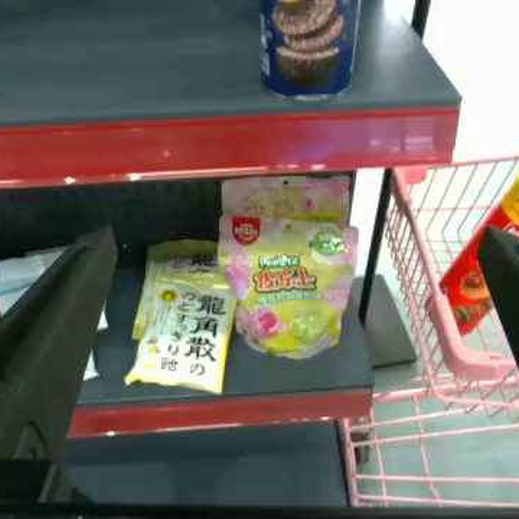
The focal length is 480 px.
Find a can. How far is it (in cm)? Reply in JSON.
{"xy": [309, 28], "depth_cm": 29.4}
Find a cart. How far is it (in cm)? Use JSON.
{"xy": [447, 447], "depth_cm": 103.1}
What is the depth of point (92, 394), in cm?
64.0
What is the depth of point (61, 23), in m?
0.46
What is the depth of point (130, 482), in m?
0.94
